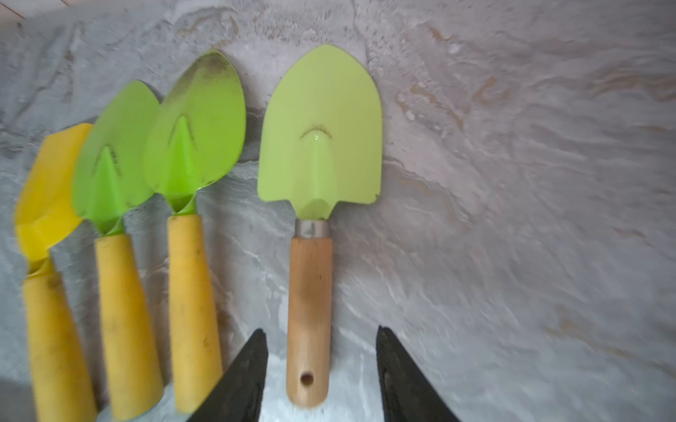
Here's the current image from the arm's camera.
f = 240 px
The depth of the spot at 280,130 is 5.4 inches.
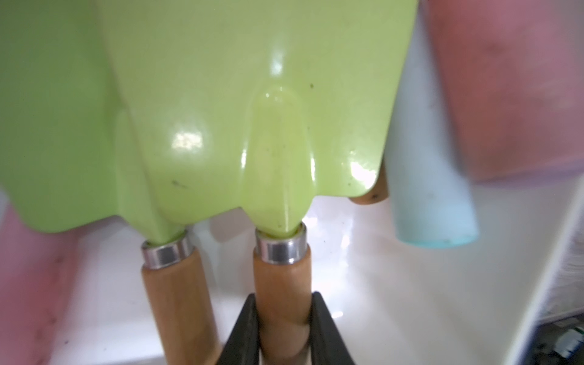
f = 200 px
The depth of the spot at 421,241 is 2.9 inches.
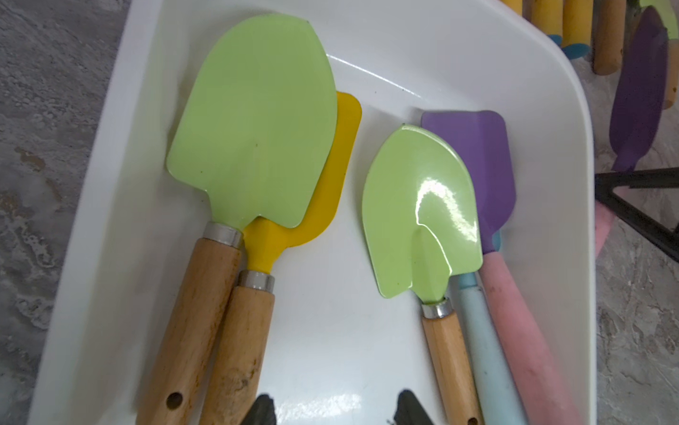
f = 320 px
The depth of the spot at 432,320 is 7.9 inches.
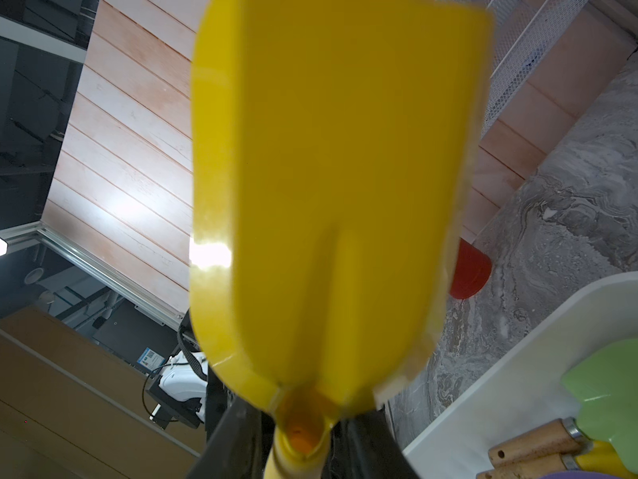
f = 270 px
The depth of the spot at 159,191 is 25.3 inches.
